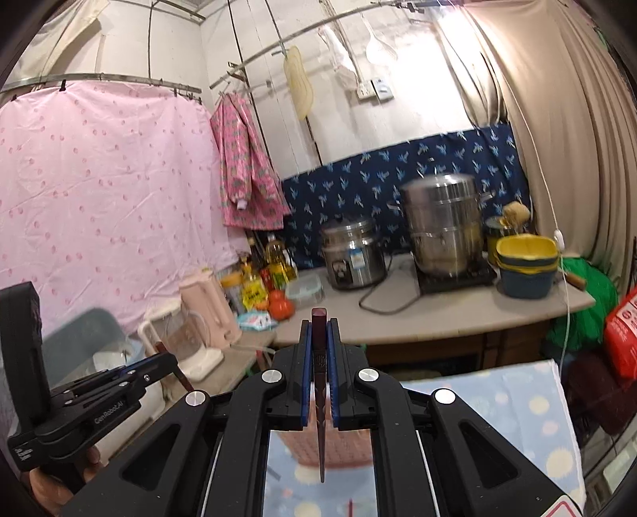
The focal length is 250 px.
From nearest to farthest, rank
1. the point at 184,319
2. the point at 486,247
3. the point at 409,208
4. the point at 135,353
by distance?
the point at 135,353 → the point at 184,319 → the point at 409,208 → the point at 486,247

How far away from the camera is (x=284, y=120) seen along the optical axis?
118.1cm

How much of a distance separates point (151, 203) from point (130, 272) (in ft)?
0.935

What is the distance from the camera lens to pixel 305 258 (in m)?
1.385

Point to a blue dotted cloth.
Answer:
(518, 402)

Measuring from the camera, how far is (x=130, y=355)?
556mm

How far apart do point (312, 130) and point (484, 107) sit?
0.887 meters

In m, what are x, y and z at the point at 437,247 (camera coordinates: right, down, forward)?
(0.371, -0.062, 0.719)

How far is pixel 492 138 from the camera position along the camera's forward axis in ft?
2.520

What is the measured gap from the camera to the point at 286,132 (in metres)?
1.204

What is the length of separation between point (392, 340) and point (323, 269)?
29.87 inches

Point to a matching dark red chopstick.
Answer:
[319, 318]

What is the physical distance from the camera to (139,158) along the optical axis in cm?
71.4

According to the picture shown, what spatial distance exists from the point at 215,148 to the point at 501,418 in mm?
1498

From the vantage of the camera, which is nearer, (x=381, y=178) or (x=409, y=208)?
(x=409, y=208)

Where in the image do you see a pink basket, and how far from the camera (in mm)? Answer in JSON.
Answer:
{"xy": [346, 449], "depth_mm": 314}

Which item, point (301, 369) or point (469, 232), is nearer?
point (301, 369)

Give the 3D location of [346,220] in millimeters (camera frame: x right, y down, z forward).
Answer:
(103, -187, 975)

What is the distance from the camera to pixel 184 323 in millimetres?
630

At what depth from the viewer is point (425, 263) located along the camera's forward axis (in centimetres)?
79.1
